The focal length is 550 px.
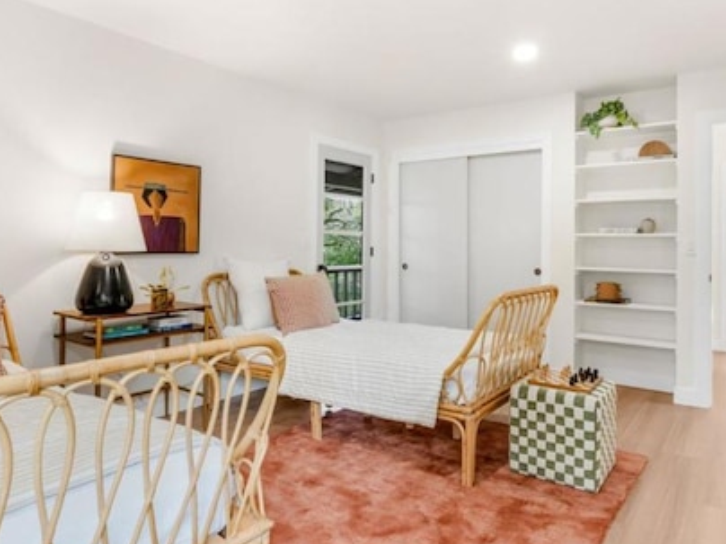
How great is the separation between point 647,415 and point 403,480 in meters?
1.98

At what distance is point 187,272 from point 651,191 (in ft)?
11.7

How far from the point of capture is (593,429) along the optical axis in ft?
8.16

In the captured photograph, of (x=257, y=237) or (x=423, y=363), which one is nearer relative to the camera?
(x=423, y=363)

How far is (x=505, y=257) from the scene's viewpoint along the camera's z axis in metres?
4.84

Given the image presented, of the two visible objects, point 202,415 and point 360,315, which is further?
point 360,315

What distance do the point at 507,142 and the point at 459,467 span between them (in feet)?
9.56

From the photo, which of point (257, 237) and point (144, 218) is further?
point (257, 237)

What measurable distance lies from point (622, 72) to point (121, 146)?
3440 millimetres

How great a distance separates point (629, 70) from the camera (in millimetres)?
3755

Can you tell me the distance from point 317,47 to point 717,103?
9.21 feet

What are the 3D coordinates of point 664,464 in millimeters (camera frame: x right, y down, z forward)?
(1574, 995, 2880)

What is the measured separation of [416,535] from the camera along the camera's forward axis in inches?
86.7

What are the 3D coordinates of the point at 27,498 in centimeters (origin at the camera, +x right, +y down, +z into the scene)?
(-69, 46, 119)

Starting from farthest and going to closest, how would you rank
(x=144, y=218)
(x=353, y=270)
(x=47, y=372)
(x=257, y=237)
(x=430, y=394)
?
(x=353, y=270), (x=257, y=237), (x=144, y=218), (x=430, y=394), (x=47, y=372)

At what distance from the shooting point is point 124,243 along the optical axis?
115 inches

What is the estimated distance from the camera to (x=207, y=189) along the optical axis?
3767 millimetres

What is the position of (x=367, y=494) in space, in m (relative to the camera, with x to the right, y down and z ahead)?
(0.02, 1.00, 2.55)

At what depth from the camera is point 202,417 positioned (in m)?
3.45

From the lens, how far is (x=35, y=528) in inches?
46.4

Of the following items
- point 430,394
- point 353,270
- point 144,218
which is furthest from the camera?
point 353,270

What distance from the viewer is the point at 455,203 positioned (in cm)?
506

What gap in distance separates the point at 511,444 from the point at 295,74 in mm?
2869
